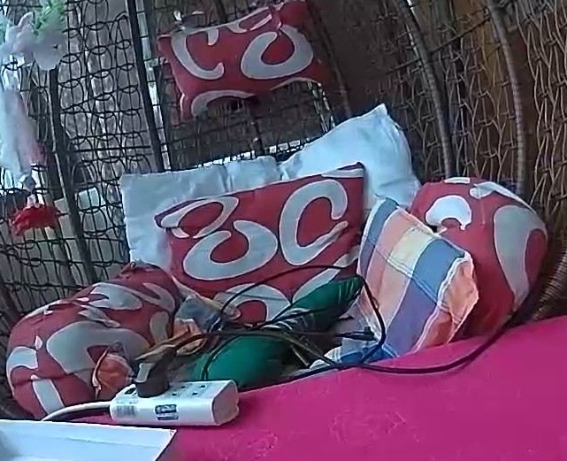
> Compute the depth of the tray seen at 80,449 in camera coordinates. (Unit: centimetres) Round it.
approx. 46 cm
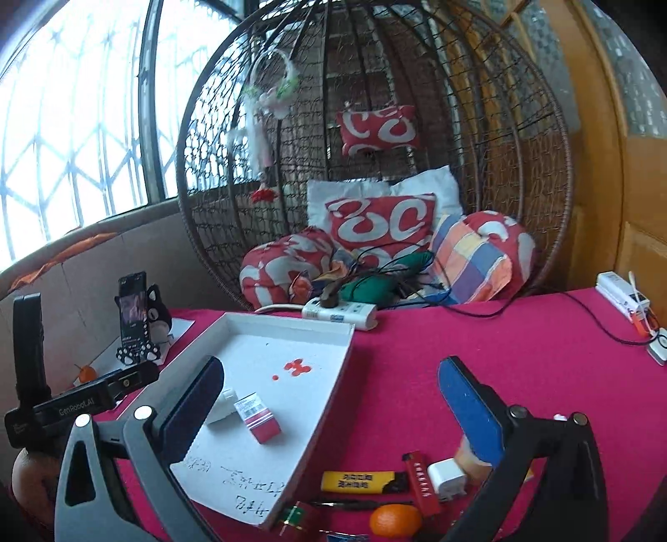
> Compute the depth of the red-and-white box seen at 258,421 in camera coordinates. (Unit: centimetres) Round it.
approx. 24 cm
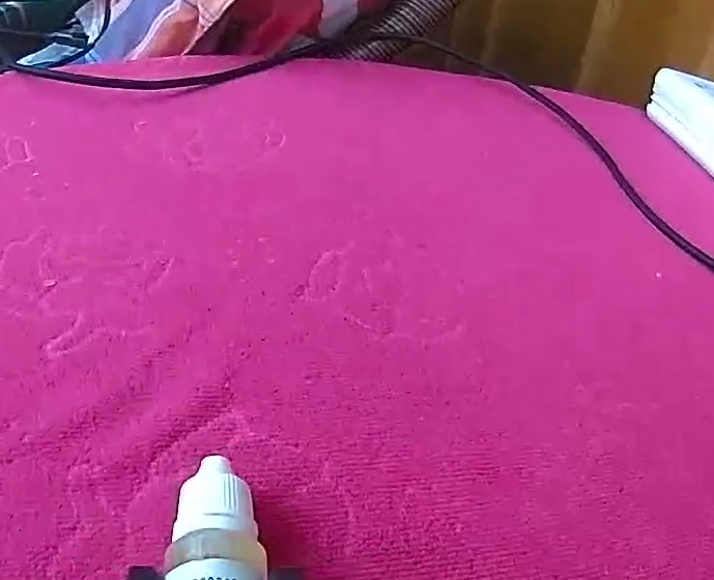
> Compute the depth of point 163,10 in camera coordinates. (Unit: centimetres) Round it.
approx. 34 cm
